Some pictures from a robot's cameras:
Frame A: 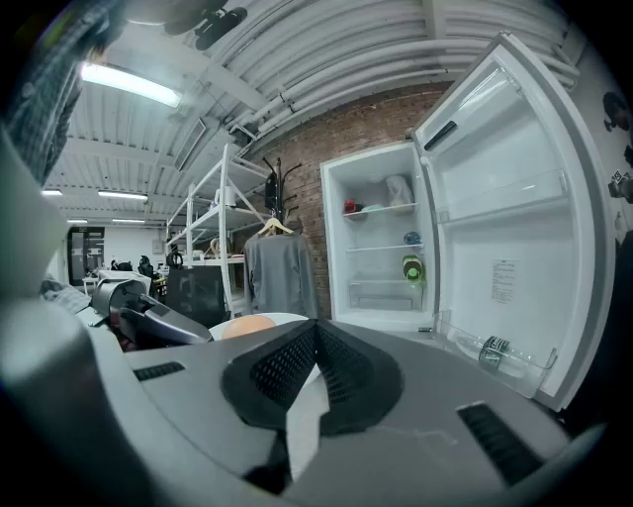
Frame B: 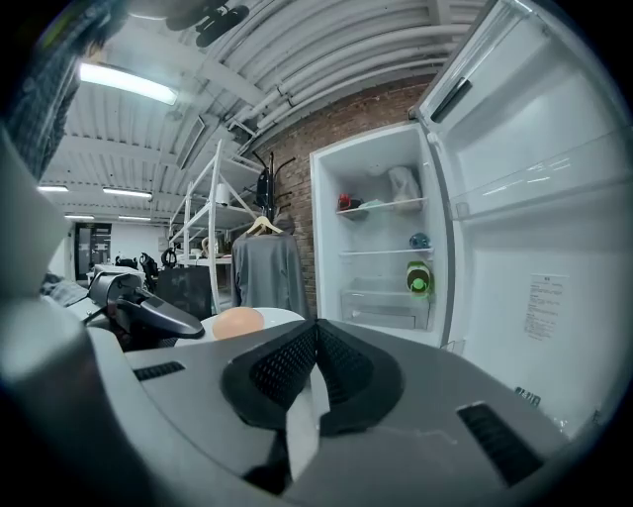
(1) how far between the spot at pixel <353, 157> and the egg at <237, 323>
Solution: Around 68.4 cm
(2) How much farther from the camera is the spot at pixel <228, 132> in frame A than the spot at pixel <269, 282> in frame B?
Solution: 62.8 cm
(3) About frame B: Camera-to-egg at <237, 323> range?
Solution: Around 13.1 cm
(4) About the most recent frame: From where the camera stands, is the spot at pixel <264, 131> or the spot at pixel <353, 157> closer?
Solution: The spot at pixel <353, 157>
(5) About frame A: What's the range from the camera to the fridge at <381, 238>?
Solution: Around 97.1 cm
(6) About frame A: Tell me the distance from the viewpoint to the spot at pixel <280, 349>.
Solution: Around 6.9 cm
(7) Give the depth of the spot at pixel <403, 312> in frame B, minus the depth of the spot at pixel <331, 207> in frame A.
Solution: -18.8 cm
